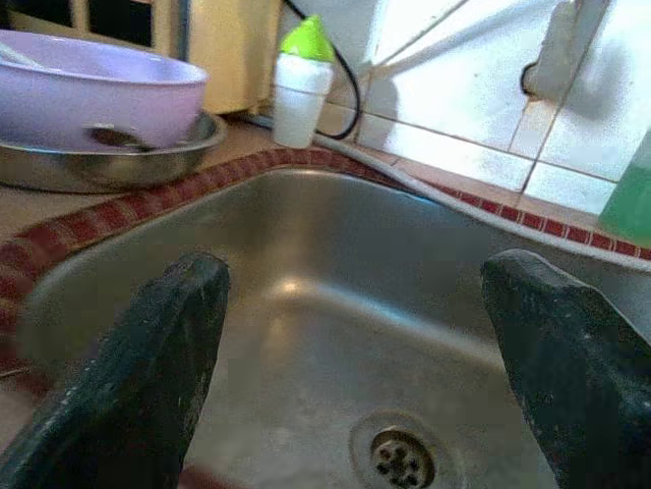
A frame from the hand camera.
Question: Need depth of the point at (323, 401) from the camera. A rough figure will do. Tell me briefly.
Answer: The camera is 33 cm from the point at (323, 401).

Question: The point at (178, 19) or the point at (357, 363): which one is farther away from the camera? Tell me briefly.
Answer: The point at (357, 363) is the more distant one.

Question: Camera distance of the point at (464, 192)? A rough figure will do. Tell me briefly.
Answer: It's roughly 39 cm from the lens.

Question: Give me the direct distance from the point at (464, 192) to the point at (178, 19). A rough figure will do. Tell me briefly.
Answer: My estimate is 29 cm.

